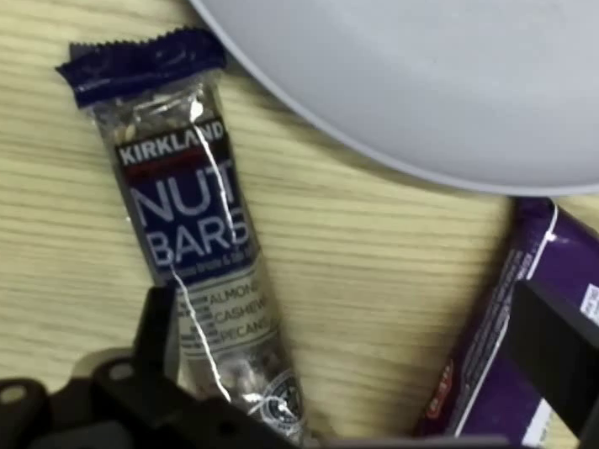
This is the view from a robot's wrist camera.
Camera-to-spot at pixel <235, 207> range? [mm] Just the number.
178
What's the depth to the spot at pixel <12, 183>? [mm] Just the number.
179
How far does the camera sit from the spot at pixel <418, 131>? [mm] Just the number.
193
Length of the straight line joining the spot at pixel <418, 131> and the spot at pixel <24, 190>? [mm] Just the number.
122
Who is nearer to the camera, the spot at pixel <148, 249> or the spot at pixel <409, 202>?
spot at pixel <148, 249>
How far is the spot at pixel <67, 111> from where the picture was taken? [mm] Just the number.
178
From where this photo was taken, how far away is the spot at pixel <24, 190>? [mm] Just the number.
180
